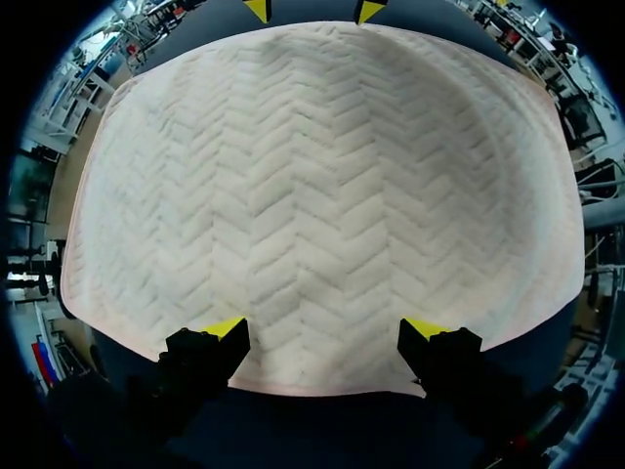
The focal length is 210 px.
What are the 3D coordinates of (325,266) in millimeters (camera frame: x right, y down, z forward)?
(3, 13, 111)

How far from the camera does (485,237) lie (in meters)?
0.11

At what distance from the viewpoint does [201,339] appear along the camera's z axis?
6.8cm

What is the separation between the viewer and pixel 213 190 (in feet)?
0.38

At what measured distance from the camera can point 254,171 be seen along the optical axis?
0.379 feet

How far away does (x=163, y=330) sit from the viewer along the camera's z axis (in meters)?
0.11

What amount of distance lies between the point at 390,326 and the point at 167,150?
200 mm

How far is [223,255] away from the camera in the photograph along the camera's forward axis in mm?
112

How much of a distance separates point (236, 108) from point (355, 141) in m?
0.09

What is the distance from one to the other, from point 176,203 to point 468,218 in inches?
7.75

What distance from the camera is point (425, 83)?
11.8cm

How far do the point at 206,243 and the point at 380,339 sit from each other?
11.8 centimetres

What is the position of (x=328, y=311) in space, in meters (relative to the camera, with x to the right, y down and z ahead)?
(0.004, 0.038, 0.108)

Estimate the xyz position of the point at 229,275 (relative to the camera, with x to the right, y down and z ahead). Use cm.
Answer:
(-5.3, 1.9, 11.1)

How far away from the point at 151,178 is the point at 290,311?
0.478 ft

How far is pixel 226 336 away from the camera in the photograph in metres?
0.08

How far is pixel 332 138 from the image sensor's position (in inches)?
4.57

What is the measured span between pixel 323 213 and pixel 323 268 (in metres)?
0.03
